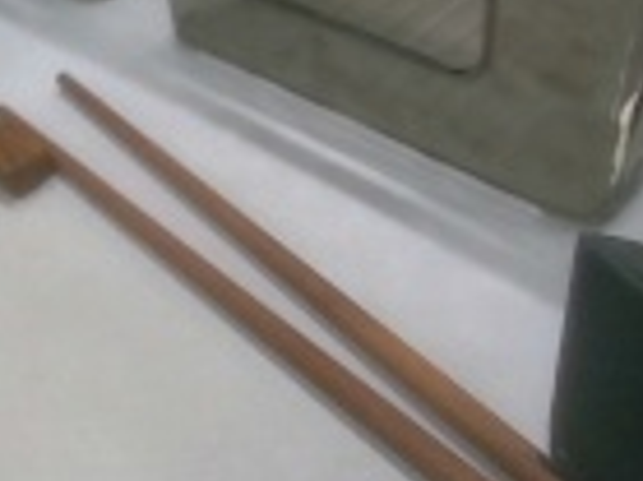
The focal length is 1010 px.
Prompt: Tell me how far into the scene point column 247, row 464 sits, measured from the camera. Tell me briefly.
Response: Its depth is about 20.9 cm.

Prompt: Based on this photo, what's the distance between point column 418, row 196 and point column 247, row 464? Tell me briefly.
Response: Approximately 9.1 cm.

Prompt: distance from point column 441, row 293 to point column 261, row 376? Tell me briefly.
Response: Looks like 4.8 cm.

Prompt: How far is point column 30, row 224 from where the picture was taken? Tell me briefly.
Response: Roughly 26.2 cm from the viewpoint.

Prompt: I'd like the distance from the camera to point column 469, row 395. Tell me briefly.
Response: Roughly 21.6 cm.

